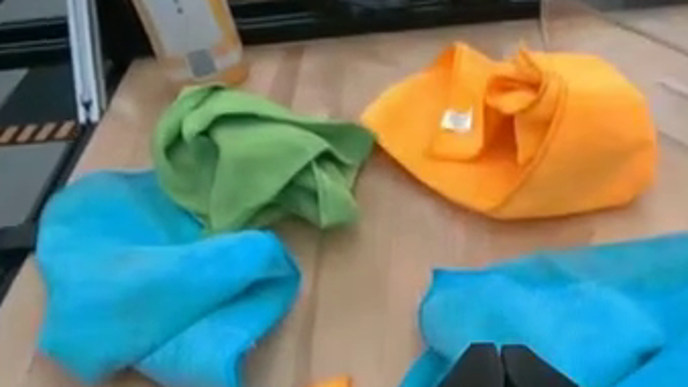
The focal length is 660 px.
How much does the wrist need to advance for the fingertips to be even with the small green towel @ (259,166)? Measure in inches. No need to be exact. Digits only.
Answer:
13
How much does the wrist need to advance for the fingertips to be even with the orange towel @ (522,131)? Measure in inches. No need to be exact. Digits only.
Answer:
14
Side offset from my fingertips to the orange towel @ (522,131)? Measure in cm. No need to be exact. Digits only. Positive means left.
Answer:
-4
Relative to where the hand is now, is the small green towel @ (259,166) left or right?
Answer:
left
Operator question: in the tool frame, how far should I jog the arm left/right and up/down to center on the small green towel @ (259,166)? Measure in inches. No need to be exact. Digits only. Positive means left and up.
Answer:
5, -2
